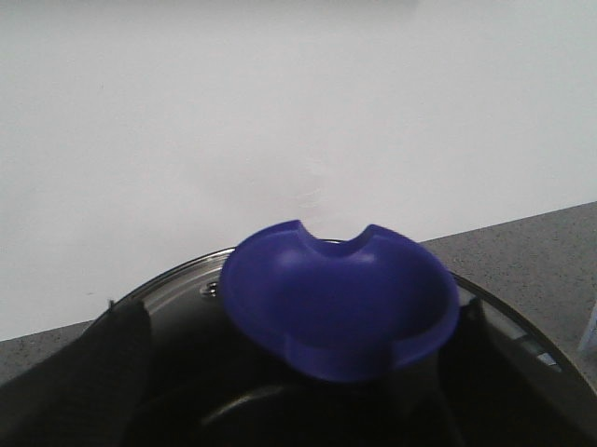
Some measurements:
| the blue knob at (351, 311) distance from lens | 122 millimeters |
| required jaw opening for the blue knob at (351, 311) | 55 millimeters |
